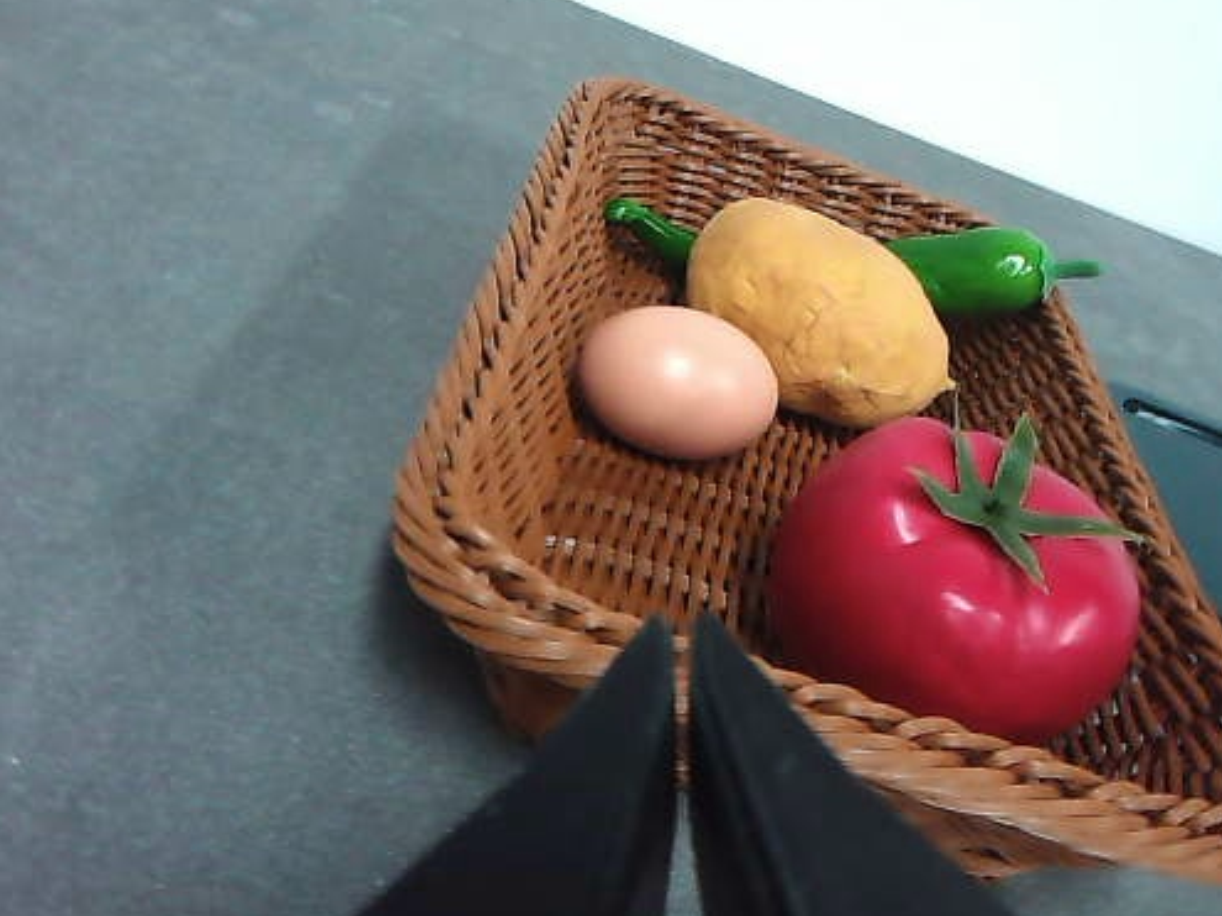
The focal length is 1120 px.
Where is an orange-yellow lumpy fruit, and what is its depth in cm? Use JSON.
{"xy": [825, 309], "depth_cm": 34.5}
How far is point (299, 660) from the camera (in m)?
0.244
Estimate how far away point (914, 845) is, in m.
0.079
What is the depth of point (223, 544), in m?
0.261
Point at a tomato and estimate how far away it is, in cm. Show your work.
Location: (954, 578)
Edge pixels: (785, 512), (1139, 614)
Apparent span = √((1139 − 785)² + (614 − 512)²) = 368 px
Physical span ≈ 8.1 cm
Distance = focal length × physical span / apparent span = 1120 × 8.1 / 368 = 24.7 cm
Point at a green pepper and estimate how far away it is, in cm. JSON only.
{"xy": [978, 267], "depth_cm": 40.2}
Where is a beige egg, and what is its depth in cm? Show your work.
Location: (677, 381)
Edge pixels: (578, 383), (776, 383)
Apparent span = 776 − 578 = 198 px
Physical span ≈ 5.8 cm
Distance = focal length × physical span / apparent span = 1120 × 5.8 / 198 = 32.8 cm
